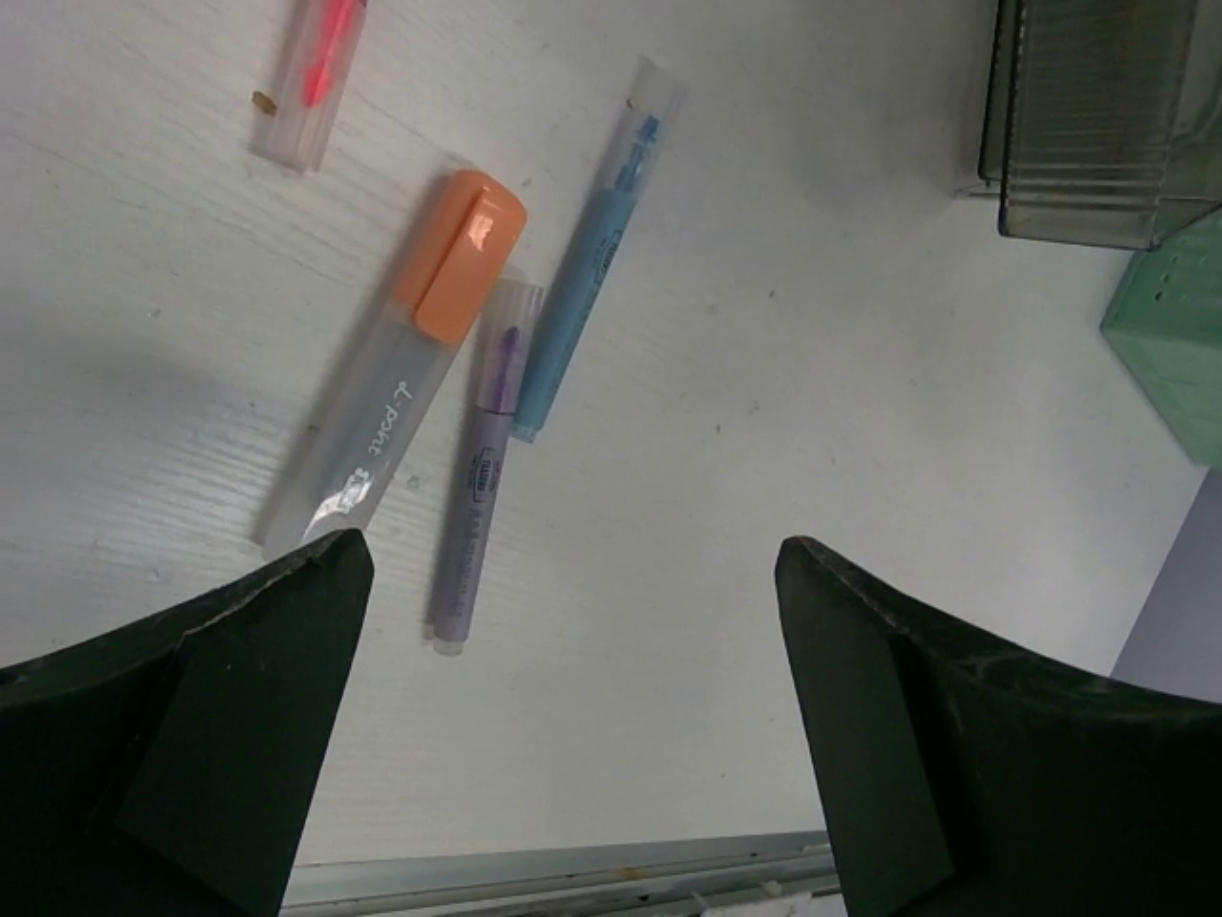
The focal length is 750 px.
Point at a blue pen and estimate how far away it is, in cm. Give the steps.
Position in the image: (652, 109)
Edges: (519, 439), (665, 71)
Size in pixels = sqrt((665 - 519)^2 + (439 - 71)^2) = 396 px
True size ≈ 12.2 cm
Distance from the camera = focal length * true size / size in pixels = 750 * 12.2 / 396 = 23.1 cm
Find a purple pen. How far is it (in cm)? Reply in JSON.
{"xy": [516, 304], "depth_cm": 21.9}
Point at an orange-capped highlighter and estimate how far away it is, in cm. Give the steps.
Position in the image: (405, 354)
Edges: (355, 355), (433, 397)
Size in pixels = sqrt((433 - 355)^2 + (397 - 355)^2) = 89 px
True size ≈ 2.3 cm
Distance from the camera = focal length * true size / size in pixels = 750 * 2.3 / 89 = 19.4 cm
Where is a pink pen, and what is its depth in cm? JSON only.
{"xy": [294, 132], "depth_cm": 17.4}
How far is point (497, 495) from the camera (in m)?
0.24
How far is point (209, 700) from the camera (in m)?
0.09
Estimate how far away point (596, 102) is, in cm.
22.0
